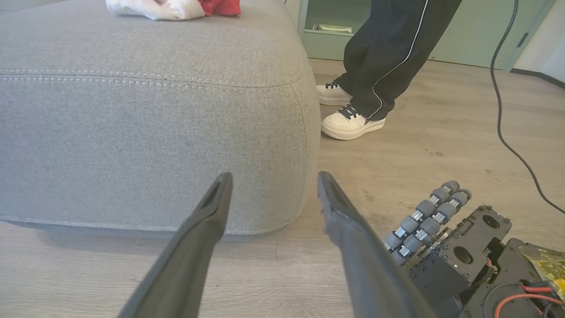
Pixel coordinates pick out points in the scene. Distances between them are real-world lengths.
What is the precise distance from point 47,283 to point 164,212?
0.924ft

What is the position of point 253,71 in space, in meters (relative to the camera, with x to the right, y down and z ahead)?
(-0.029, -0.087, 0.230)

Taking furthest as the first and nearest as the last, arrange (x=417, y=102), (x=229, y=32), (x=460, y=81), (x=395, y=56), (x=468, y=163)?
(x=460, y=81) > (x=417, y=102) > (x=468, y=163) > (x=395, y=56) > (x=229, y=32)

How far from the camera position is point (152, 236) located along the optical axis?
1.163 feet

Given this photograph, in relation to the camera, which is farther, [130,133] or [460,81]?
[460,81]

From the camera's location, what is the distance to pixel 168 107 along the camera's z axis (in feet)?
0.70

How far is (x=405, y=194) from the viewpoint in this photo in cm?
59.5

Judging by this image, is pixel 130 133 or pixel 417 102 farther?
pixel 417 102

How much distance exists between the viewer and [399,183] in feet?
2.05

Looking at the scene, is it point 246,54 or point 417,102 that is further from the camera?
point 417,102

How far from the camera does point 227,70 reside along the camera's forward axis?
0.22m

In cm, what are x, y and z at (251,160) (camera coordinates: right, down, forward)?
(-3.3, 0.9, 24.5)

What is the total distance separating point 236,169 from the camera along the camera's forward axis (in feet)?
0.81

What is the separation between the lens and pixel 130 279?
364 millimetres

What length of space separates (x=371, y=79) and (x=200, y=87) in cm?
63.0

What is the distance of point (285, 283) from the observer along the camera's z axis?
1.268ft

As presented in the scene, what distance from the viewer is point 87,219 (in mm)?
302

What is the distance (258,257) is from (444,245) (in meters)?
0.30

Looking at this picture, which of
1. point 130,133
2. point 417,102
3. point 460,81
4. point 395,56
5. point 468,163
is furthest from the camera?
point 460,81

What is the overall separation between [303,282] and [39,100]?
443 mm

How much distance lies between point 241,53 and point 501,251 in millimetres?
462

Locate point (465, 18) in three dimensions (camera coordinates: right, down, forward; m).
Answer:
(1.388, -1.020, 1.561)

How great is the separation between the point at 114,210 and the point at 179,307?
30.6cm
